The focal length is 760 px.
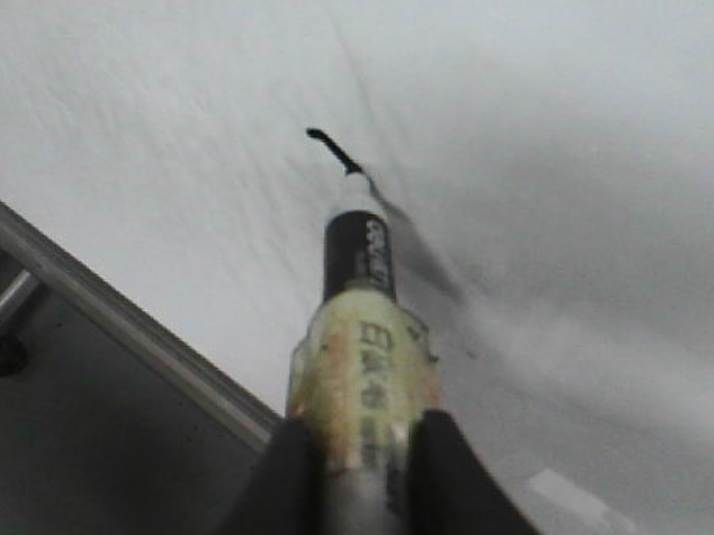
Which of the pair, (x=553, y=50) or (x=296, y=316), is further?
(x=296, y=316)

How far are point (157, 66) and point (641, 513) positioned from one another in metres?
0.171

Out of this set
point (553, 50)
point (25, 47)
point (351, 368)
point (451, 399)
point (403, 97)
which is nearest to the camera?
point (351, 368)

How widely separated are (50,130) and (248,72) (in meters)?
0.099

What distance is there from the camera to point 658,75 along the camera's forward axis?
0.452ft

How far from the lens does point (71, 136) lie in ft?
0.840

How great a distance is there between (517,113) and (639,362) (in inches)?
2.32

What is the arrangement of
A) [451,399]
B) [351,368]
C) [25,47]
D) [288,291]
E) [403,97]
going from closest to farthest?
[351,368]
[403,97]
[451,399]
[288,291]
[25,47]

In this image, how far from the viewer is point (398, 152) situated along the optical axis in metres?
0.179

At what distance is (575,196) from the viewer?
157 millimetres

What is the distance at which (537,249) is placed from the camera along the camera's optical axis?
0.167 meters

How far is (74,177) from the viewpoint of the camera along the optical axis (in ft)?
0.867

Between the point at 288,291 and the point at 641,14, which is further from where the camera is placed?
the point at 288,291

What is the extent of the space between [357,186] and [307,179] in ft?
0.085

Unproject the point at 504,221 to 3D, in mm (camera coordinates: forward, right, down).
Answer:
(169, 33, -10)

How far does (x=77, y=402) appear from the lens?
1.237 m

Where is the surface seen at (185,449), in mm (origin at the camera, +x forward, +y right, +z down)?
(1166, -260, 277)

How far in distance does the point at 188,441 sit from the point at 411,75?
3.547ft

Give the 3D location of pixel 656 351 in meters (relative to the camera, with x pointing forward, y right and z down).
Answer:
(0.160, 0.063, 0.017)

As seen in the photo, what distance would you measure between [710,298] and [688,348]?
0.013 meters

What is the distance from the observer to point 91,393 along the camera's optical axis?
4.058ft

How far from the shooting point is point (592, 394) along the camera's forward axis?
0.174 meters

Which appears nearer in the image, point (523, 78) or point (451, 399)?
point (523, 78)
